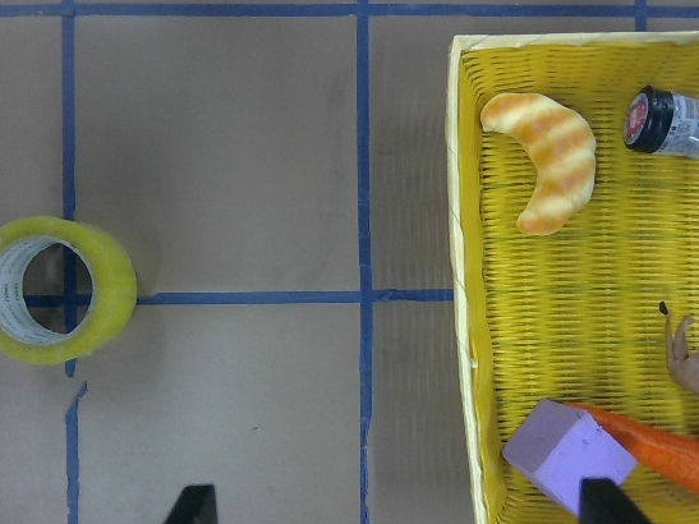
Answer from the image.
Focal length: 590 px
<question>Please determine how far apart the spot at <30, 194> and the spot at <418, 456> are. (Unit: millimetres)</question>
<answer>389</answer>
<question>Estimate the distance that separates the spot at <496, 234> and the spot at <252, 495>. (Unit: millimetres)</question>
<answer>297</answer>
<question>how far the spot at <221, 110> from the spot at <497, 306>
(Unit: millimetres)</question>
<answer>279</answer>
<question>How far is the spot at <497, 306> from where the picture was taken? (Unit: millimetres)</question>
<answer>489</answer>
